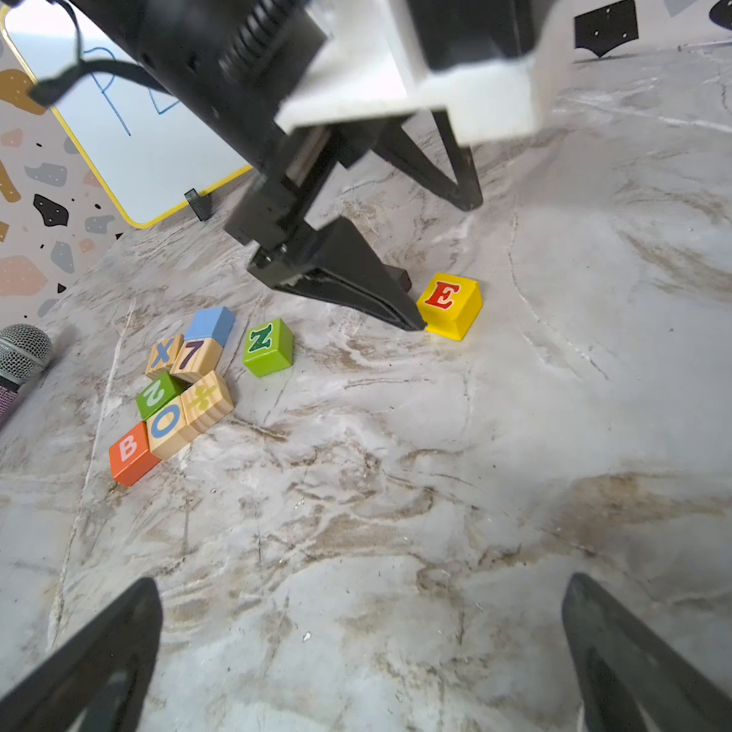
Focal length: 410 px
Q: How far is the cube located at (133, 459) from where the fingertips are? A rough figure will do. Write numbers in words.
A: two hundred thirty-five millimetres
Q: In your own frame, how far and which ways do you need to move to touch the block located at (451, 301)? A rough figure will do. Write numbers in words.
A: right: forty-eight millimetres, up: thirteen millimetres, forward: one hundred sixty-one millimetres
